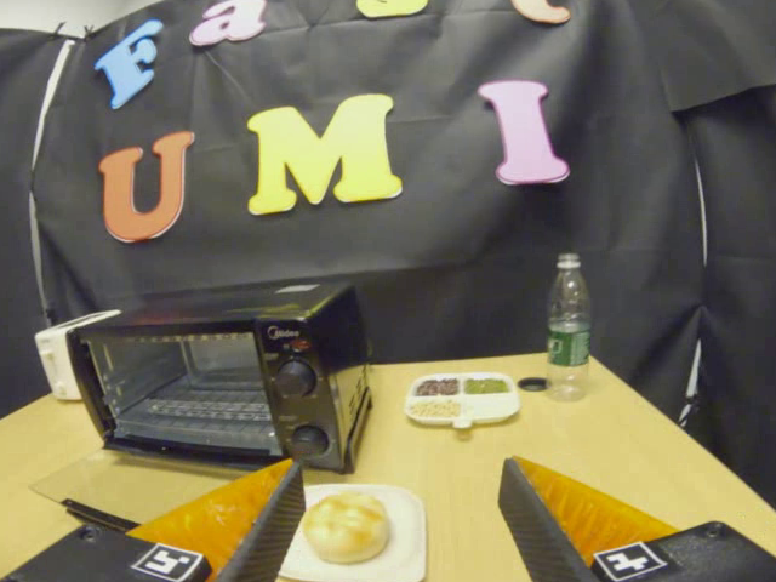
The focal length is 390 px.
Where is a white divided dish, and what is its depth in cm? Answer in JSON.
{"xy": [463, 409], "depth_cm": 49.8}
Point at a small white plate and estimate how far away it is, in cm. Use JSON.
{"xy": [399, 566], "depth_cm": 23.6}
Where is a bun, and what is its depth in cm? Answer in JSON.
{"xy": [344, 518], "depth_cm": 25.3}
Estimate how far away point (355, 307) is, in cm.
53.6
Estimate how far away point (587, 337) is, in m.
0.475
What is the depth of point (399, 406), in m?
0.547
